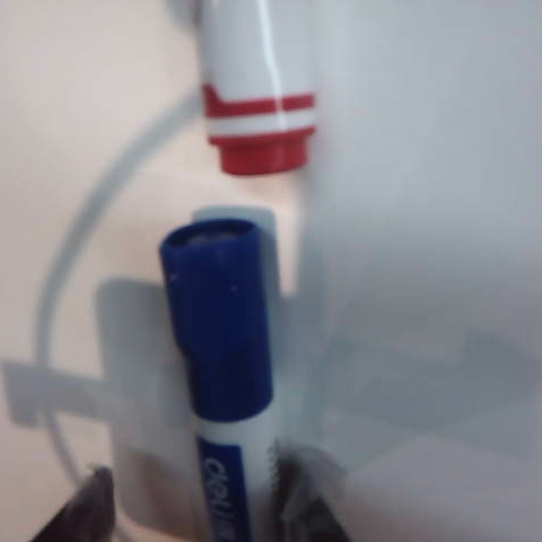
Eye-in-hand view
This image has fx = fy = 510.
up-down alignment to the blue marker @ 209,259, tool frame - Up: 4.4 cm.
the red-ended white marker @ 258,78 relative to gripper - Right: 0.9 cm; up: 6.9 cm; forward: 0.4 cm.
